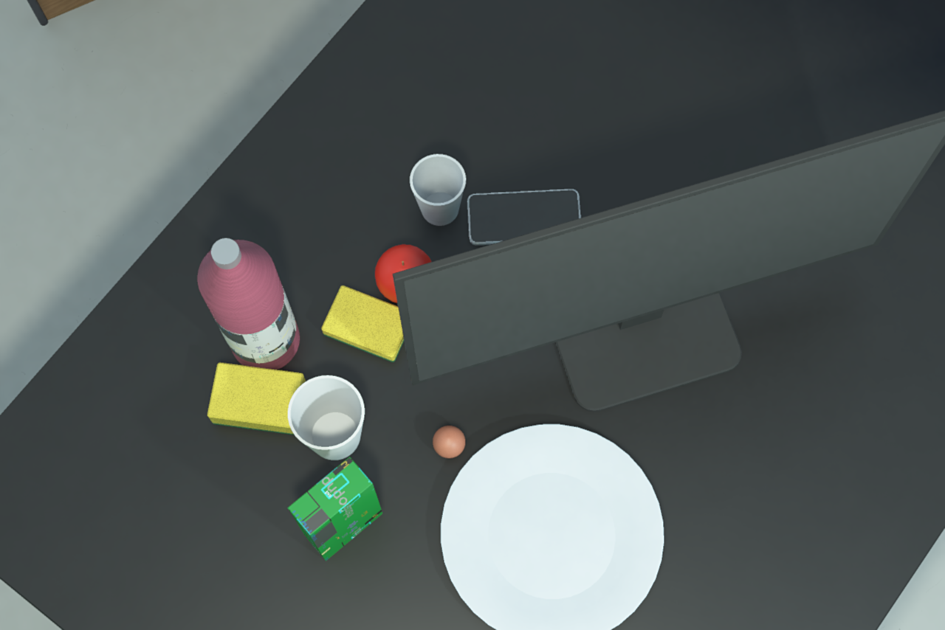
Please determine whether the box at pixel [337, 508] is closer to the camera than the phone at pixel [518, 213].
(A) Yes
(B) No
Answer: A
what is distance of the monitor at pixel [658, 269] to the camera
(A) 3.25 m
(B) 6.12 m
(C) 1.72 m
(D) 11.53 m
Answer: C
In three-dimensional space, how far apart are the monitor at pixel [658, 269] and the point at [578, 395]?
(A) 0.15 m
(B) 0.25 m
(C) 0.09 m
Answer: B
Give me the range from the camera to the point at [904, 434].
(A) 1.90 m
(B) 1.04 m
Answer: A
